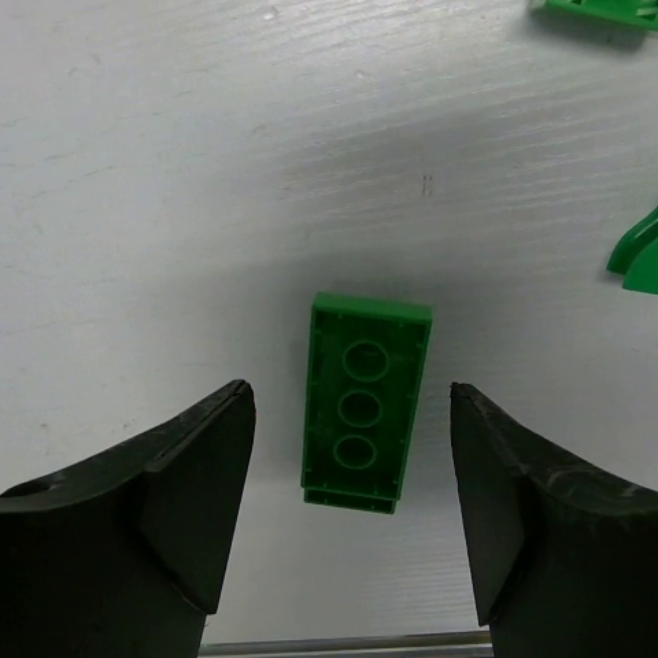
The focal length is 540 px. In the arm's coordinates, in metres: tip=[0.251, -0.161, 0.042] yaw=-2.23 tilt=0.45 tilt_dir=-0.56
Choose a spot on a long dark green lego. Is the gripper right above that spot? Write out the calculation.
Long dark green lego: at (369, 343)
Where the gripper would land: (351, 389)
Offset right in the picture ≈ 0.005 m
Offset up in the picture ≈ 0.014 m
Picture right, in the arm's axes = (cos(yaw), sin(yaw)) = (cos(-2.23), sin(-2.23)) = (-0.612, -0.790)
Picture up, in the arm's axes = (-sin(yaw), cos(yaw)) = (0.790, -0.612)
Move = offset right × picture right + offset up × picture up = 0.005 × (-0.612, -0.790) + 0.014 × (0.790, -0.612) = (0.008, -0.013) m
Goal = tip + move = (0.251, -0.161) + (0.008, -0.013) = (0.259, -0.174) m
Distance to move = √(0.008² + (-0.013)²) = 0.015 m
Lined up (within 0.02 m)? 0.015 < 0.02, so yes
